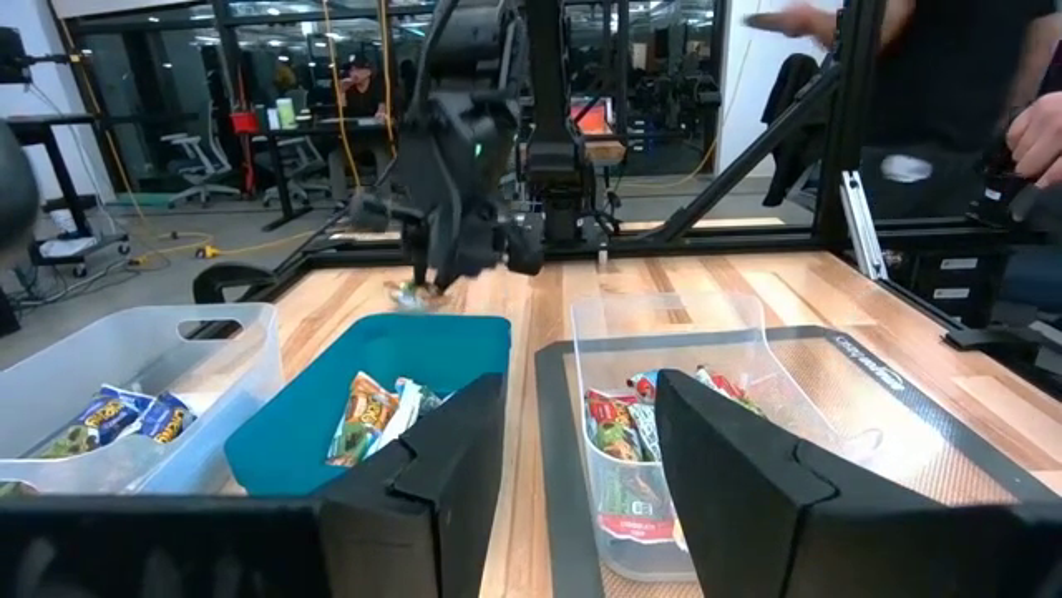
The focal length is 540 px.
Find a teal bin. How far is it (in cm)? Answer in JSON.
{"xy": [440, 349], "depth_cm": 43.7}
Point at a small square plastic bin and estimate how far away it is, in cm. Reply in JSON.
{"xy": [643, 333], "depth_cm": 51.7}
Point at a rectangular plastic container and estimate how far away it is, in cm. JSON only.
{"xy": [135, 354], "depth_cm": 44.6}
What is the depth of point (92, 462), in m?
0.273
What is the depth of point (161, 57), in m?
3.653
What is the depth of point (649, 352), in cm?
49.4
